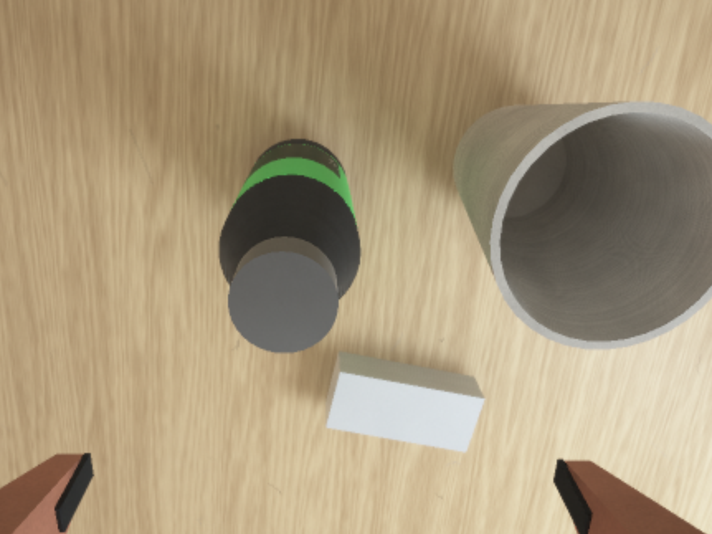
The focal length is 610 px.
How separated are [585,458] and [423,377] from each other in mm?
116

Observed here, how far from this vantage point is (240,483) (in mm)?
352

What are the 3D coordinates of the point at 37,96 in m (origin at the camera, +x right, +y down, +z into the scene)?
(-0.145, -0.077, 0.272)

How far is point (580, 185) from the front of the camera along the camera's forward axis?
28.1 centimetres

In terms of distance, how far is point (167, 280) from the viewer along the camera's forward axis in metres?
0.307

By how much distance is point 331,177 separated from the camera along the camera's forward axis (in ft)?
0.749

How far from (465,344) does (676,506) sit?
0.568 ft

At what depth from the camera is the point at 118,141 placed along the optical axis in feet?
0.924

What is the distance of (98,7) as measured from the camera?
261 mm

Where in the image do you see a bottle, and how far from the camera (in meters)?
(288, 265), 0.162 meters

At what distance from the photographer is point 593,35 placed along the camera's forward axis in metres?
0.279

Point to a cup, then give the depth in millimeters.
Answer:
(603,215), 260 millimeters

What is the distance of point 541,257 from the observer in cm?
26.2

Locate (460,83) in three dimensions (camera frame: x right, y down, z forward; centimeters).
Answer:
(4.7, -8.4, 28.2)

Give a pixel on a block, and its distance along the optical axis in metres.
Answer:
(402, 402), 0.313 metres
